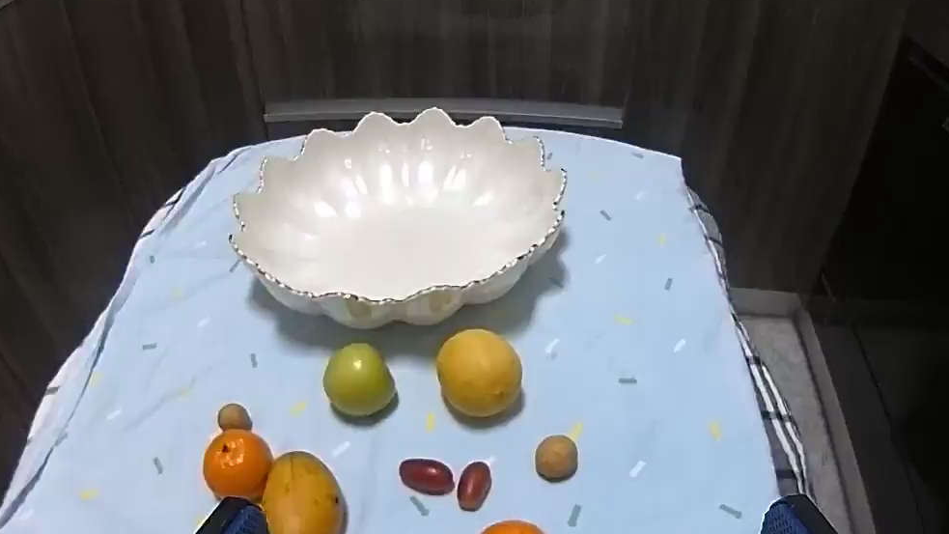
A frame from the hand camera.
A grasp on the green apple requires a jaw opening of about 44 millimetres.
Measured across, the yellow round fruit near x=476, y=360 comes to 53 millimetres.
Relative to the camera, the yellow round fruit near x=476, y=360 sits at a depth of 374 millimetres.
The green apple near x=358, y=382 and the yellow round fruit near x=476, y=360 are 78 millimetres apart.
